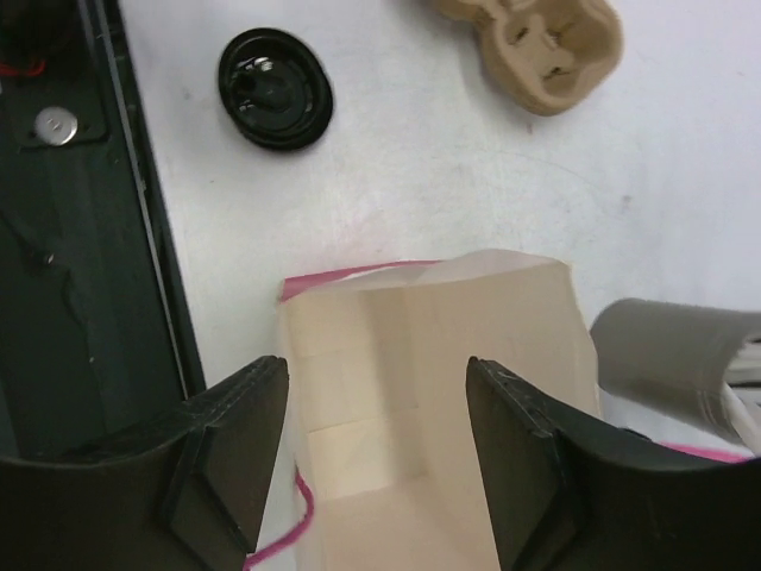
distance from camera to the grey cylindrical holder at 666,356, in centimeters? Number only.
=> 38.1
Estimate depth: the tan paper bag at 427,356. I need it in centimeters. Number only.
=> 43.2
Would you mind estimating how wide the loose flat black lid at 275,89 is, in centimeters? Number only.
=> 8.5
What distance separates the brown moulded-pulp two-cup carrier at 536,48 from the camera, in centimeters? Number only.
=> 42.9
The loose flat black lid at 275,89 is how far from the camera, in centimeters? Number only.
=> 38.6
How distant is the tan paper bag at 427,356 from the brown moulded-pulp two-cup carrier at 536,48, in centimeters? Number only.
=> 30.2
